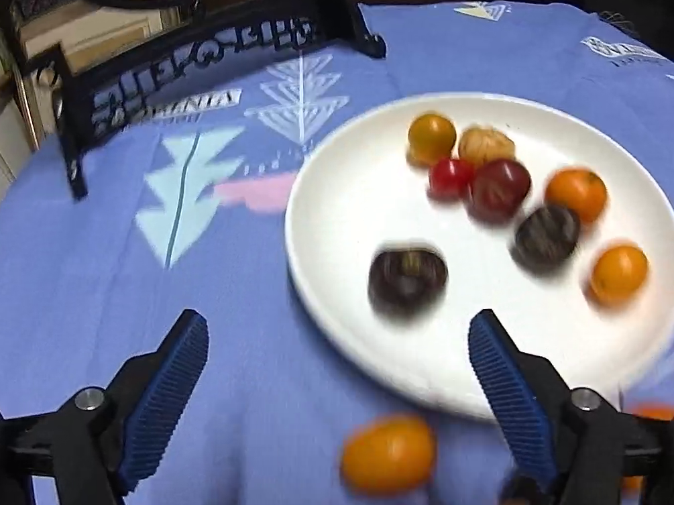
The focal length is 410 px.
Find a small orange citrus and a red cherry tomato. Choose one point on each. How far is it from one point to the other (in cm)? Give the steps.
Small orange citrus: at (430, 135), depth ≈ 28.2 cm
Red cherry tomato: at (451, 177), depth ≈ 25.9 cm
Offset in the image plane ≈ 3.2 cm
Depth offset = 28.2 − 25.9 = 2.3 cm
Total distance = √(offset in the image plane² + depth offset²) = √(3.2² + 2.3²) = 3.9 cm
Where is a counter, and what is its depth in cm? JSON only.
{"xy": [75, 293], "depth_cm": 25.4}
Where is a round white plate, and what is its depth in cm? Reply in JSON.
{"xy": [316, 239], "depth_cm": 23.6}
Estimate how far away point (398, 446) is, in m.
0.14
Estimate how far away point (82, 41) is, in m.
1.02
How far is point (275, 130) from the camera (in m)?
0.37
